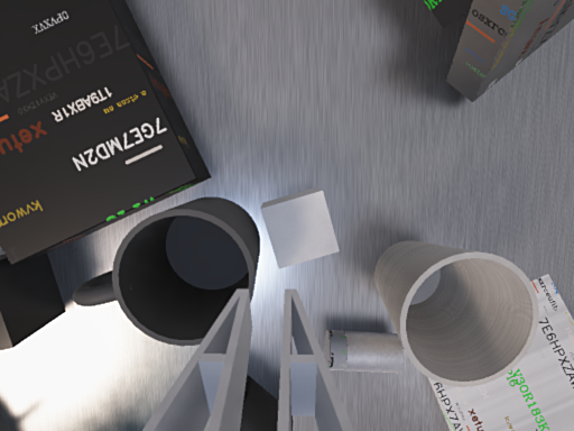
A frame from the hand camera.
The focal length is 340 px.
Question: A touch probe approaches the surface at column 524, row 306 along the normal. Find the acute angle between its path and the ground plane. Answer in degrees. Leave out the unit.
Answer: 8

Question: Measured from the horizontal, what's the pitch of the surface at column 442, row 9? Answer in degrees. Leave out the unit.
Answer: 90

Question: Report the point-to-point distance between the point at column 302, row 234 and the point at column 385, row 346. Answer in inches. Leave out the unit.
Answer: 3.9

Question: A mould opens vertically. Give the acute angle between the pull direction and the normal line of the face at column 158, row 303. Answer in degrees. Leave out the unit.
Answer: 90

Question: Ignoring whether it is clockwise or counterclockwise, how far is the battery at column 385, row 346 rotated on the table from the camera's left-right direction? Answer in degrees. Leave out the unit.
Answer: 4

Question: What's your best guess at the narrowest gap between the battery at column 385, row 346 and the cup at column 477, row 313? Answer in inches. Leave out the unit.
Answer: 0.6

